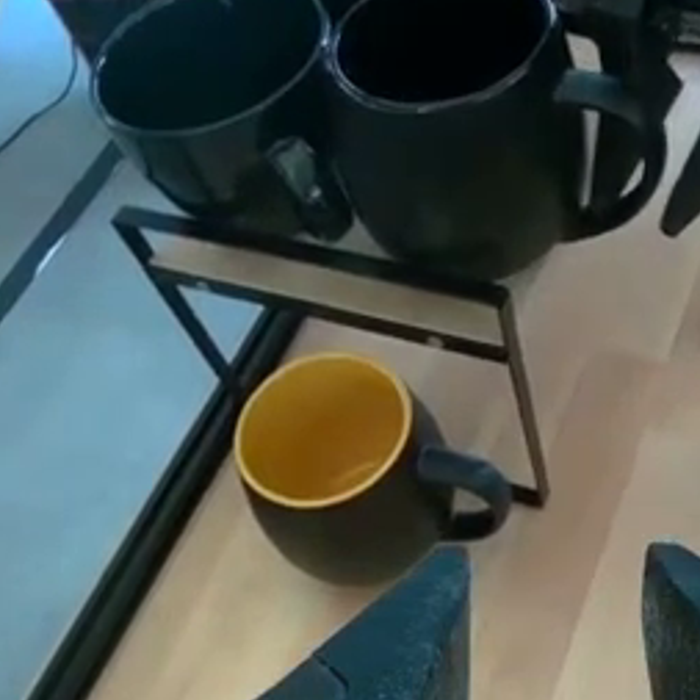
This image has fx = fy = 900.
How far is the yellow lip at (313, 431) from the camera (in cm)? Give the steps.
Actual size ~ 8.4 cm
Endpoints: (236, 431), (410, 431)
Size in the image = 410 - 236 = 174 px
Distance from the camera = focal length * actual size / size in the image = 900 * 8.4 / 174 = 43.4 cm
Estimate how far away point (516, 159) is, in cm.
33.0
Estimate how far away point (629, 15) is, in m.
0.34
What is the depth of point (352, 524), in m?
0.41
